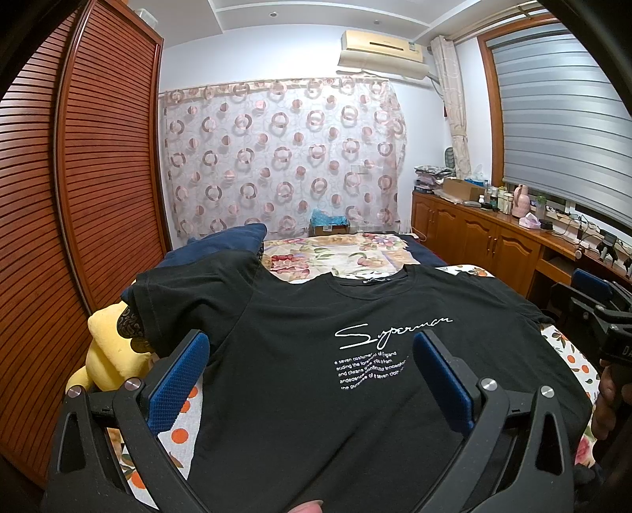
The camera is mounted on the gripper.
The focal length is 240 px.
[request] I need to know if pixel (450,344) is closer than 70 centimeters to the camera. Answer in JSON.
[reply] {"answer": true}
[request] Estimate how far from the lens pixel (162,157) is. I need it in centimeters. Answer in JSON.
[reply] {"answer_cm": 182.4}
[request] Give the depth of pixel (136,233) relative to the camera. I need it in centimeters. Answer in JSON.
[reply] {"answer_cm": 90.2}
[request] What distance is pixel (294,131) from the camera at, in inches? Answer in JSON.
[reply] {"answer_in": 75.0}
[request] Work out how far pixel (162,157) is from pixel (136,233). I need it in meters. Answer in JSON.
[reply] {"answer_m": 1.391}
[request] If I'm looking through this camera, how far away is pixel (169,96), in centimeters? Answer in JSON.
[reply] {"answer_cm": 160.0}
